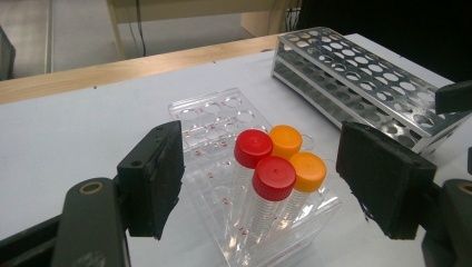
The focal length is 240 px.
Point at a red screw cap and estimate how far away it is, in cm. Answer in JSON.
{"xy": [274, 178], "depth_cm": 11.6}
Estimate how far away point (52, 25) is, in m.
2.105
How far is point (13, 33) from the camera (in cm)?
191.2
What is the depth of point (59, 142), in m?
0.279
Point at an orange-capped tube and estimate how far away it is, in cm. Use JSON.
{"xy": [285, 136], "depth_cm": 14.4}
